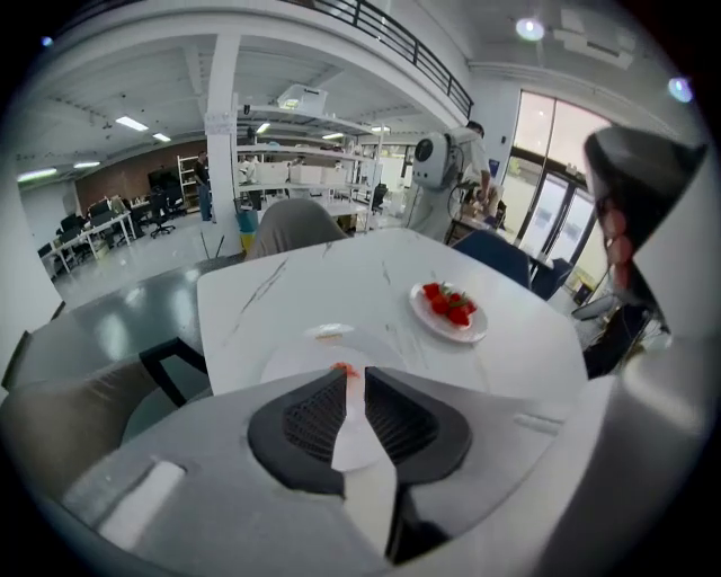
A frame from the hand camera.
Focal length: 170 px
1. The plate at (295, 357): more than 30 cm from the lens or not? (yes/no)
no
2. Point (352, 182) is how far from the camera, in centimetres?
258.8
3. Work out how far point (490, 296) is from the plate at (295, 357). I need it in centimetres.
42.1
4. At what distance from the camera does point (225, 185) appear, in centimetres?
127.2
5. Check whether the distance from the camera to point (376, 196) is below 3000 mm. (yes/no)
no
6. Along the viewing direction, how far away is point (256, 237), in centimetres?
57.0
